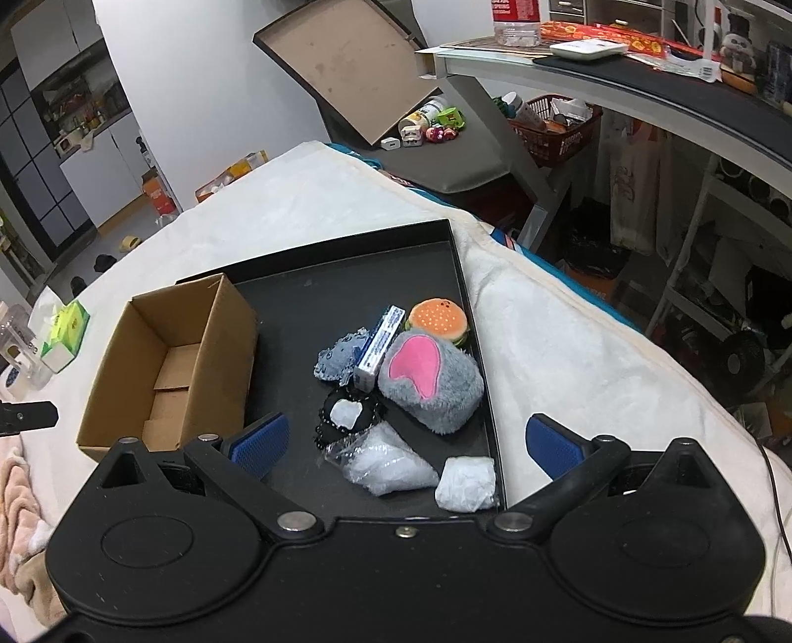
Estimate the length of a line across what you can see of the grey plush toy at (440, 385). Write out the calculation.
Physical size: about 8.7 cm
Opposite edges: (389, 349), (474, 410)
Size in the image = sqrt((474 - 389)^2 + (410 - 349)^2) = 105 px
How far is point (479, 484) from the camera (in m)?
0.252
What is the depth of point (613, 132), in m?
0.546
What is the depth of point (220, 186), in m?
1.333
